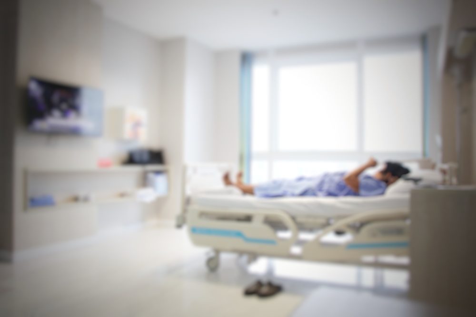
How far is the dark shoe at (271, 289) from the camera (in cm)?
237.1
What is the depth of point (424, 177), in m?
2.447
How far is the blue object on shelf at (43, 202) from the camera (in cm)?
333.8
